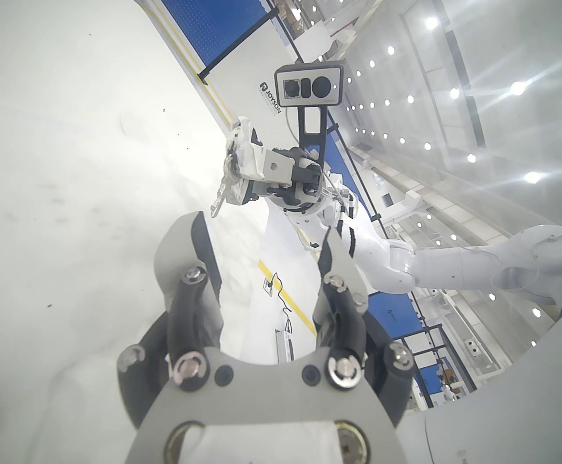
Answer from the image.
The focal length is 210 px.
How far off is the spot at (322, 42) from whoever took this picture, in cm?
495.0 cm
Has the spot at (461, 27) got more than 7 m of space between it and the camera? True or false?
false
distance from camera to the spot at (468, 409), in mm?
286 mm
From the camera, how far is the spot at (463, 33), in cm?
333.9 cm
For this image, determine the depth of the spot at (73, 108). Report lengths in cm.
19.9 cm
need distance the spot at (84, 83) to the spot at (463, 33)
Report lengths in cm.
599.2 cm
